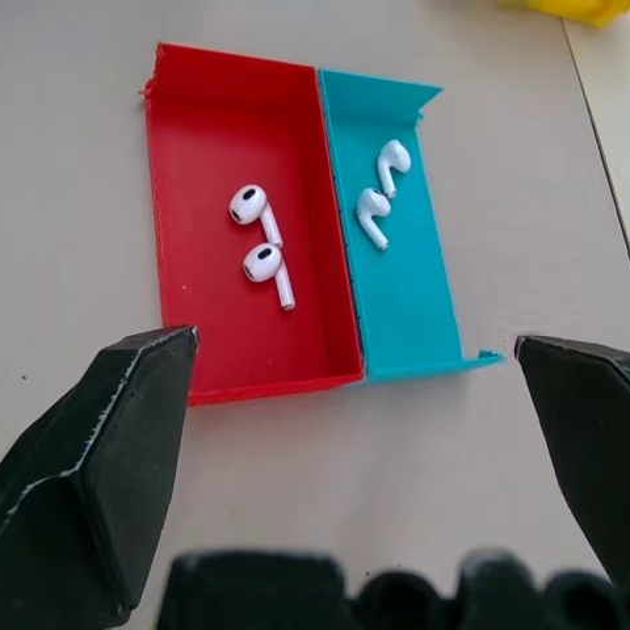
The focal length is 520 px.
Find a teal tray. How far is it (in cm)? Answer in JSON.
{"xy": [428, 301], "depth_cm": 27.0}
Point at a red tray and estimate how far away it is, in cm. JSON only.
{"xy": [184, 156], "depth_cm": 23.9}
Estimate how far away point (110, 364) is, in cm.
7.3
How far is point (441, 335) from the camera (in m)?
0.267
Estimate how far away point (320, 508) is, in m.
0.218
